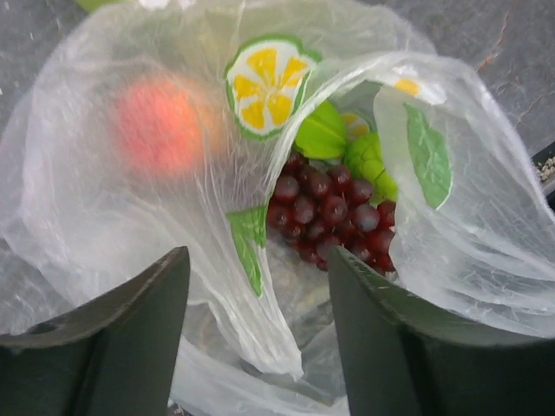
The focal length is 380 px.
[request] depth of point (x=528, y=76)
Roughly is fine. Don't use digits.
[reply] forty-three centimetres
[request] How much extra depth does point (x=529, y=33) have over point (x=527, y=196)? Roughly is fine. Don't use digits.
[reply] twenty-nine centimetres
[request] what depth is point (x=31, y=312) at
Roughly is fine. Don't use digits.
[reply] twenty-eight centimetres
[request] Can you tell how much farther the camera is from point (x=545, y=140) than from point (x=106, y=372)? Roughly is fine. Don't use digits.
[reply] thirty-six centimetres
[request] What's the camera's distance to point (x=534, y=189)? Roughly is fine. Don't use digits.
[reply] sixteen centimetres
